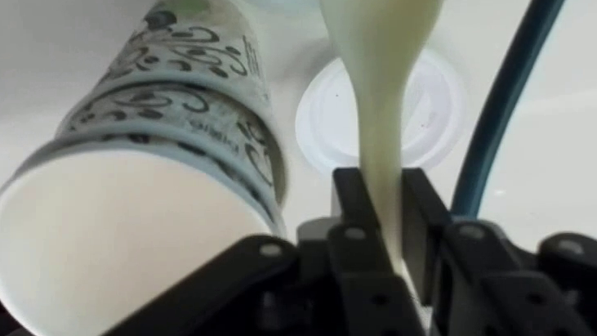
Compare the spot at pixel column 110, row 3 with the pale spoon at column 380, row 29: which one is closer to the camera?
=> pale spoon at column 380, row 29
Compare the depth of the spot at pixel column 56, row 4 and the spot at pixel column 269, row 118. Which is farther?
=> spot at pixel column 56, row 4
Say how far the pale spoon at column 380, row 29 is from the spot at pixel column 297, row 111. Answer in centimetres.
=> 16.3
